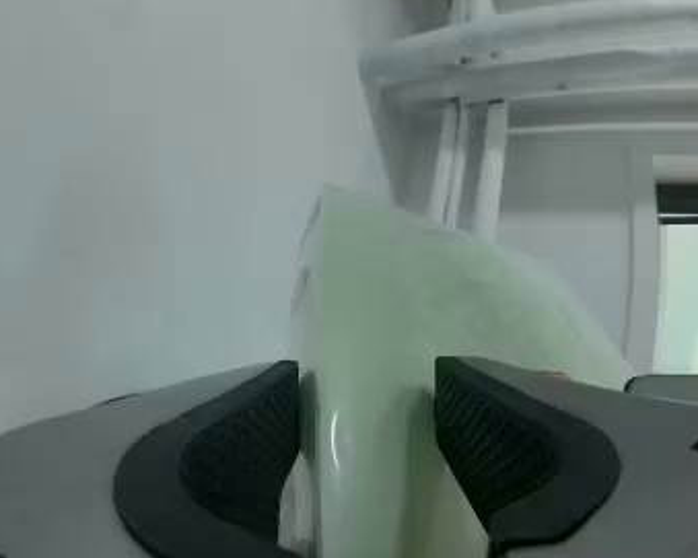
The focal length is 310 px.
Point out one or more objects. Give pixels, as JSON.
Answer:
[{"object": "panel", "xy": [408, 303]}]

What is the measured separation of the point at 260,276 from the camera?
923mm

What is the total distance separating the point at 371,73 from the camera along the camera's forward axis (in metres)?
1.05

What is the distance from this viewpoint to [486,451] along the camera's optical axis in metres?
0.08

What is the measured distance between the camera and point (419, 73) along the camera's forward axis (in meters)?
1.06

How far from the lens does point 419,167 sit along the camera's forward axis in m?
1.41

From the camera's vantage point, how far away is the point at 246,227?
846 millimetres

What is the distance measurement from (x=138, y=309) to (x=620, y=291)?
1441 mm

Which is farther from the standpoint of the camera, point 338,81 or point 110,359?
point 338,81

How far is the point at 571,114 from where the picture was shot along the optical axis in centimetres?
100.2

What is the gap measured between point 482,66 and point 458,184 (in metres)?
0.47

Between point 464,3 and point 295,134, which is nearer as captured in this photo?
point 295,134

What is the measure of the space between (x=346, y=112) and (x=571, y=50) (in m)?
0.85

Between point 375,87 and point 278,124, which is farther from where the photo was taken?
point 375,87

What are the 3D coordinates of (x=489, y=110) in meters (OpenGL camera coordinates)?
(0.557, 0.647, -1.030)

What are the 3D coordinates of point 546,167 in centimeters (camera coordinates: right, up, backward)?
(80.8, 42.3, -106.9)

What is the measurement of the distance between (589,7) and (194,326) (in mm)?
1441

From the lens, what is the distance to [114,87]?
48.9 cm
